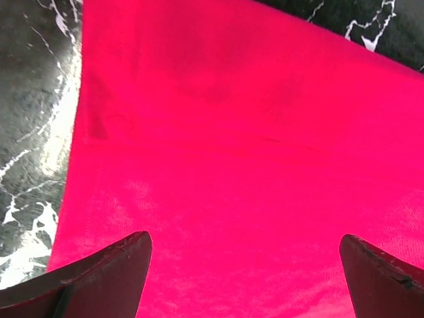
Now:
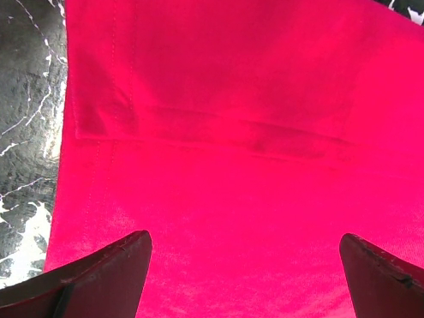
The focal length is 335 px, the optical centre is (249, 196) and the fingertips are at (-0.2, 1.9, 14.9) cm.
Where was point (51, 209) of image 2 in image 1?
[57, 208]
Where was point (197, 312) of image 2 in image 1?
[188, 306]
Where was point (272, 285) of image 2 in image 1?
[257, 280]
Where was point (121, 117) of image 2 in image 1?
[123, 126]
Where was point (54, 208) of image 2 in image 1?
[61, 207]
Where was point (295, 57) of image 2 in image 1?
[269, 78]
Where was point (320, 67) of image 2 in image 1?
[291, 86]
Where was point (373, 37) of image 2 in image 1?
[333, 61]
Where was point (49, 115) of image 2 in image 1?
[58, 125]
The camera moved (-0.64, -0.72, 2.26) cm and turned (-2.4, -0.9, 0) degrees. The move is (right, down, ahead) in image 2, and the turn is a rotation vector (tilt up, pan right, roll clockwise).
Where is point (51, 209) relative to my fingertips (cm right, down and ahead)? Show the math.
Match in image 1: (57, 208)
Lens distortion: small
With the camera's turn undone = (57, 208) rotated by (2.4, 0.9, 0) degrees = (64, 194)
Parallax in y = 194 - 209 = -15 px
Pixels from centre = 194 - 196 = -2 px
Depth = (focal length * move down - pixels from centre * move ahead) / parallax = (335 * (-0.72) - (-2) * 2.26) / (-15) = (-241.2 - (-4.52)) / (-15) = -236.68 / (-15) = 15.8 cm
Right of the camera = (x - centre x) * depth / focal length = (51 - 249) * 15.8 / 335 = -9.3 cm
Down from the camera = (y - centre y) * depth / focal length = (209 - 196) * 15.8 / 335 = 0.6 cm
Offset = (right, down, depth) - fingertips = (-9.3, 0.6, 15.8) - (-0.2, 1.9, 14.9) = (-9.1, -1.3, 0.9) cm
Between the fingers? no
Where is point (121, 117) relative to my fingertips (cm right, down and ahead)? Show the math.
Match in image 1: (123, 126)
Lens distortion: small
With the camera's turn undone = (123, 126) rotated by (2.4, 0.9, 0) degrees = (128, 112)
Parallax in x = 128 - 121 = 7 px, too small to triangulate
Depth: about 14.2 cm
Right of the camera = (x - centre x) * depth / focal length = (121 - 249) * 14.2 / 335 = -5.4 cm
Down from the camera = (y - centre y) * depth / focal length = (117 - 196) * 14.2 / 335 = -3.3 cm
Offset = (right, down, depth) - fingertips = (-5.4, -3.3, 14.2) - (-0.2, 1.9, 14.9) = (-5.2, -5.2, -0.7) cm
Between the fingers? no
